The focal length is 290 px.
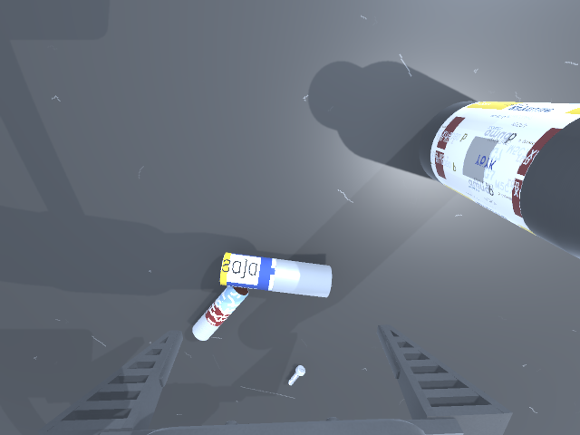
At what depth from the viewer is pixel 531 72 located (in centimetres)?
15.8

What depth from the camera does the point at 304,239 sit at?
0.635ft

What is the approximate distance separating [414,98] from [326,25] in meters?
0.061

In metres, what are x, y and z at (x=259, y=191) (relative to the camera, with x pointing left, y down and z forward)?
(0.019, -0.016, 0.180)

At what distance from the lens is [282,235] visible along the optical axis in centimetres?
19.2

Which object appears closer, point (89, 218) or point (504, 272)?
point (89, 218)

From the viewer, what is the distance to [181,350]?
22.9 cm

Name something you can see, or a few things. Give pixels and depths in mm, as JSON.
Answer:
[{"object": "battery", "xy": [275, 275], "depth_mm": 181}, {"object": "bottle", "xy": [512, 163], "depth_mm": 102}, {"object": "bolt", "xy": [299, 372], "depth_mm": 231}]

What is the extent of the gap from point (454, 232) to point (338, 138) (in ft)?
0.336

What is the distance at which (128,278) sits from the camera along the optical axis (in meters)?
0.202

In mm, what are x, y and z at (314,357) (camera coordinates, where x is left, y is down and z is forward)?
(-19, 113, 235)

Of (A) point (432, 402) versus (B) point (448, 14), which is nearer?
(A) point (432, 402)

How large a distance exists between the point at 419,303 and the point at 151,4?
0.246 metres

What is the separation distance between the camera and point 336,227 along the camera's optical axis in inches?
7.51

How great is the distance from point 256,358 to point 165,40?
0.224 m

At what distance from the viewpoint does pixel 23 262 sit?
0.640ft

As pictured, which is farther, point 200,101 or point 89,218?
point 89,218

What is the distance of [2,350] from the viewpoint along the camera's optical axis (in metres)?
0.224
